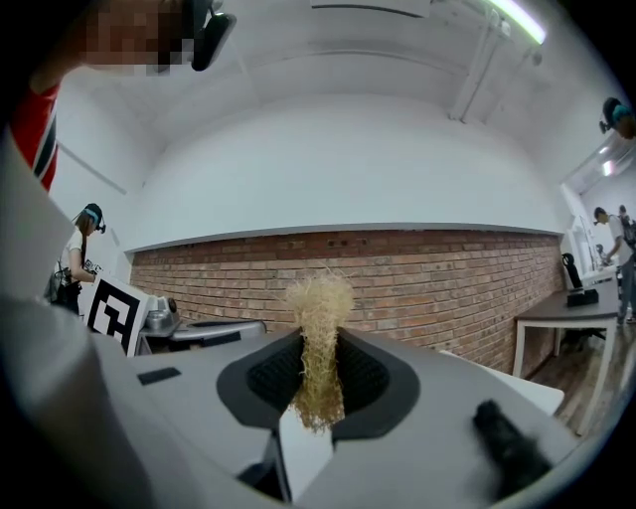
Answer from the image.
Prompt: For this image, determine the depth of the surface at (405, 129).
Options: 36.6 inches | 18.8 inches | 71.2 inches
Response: 36.6 inches

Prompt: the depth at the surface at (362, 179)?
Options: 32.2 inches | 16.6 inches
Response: 32.2 inches

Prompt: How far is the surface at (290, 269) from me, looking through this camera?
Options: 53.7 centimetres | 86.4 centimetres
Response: 86.4 centimetres

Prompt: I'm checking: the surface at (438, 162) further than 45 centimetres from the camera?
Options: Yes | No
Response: Yes

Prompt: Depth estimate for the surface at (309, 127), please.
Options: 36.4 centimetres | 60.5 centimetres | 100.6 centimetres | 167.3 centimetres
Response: 100.6 centimetres

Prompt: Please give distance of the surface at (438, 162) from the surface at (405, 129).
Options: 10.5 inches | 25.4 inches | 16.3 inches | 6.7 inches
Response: 16.3 inches

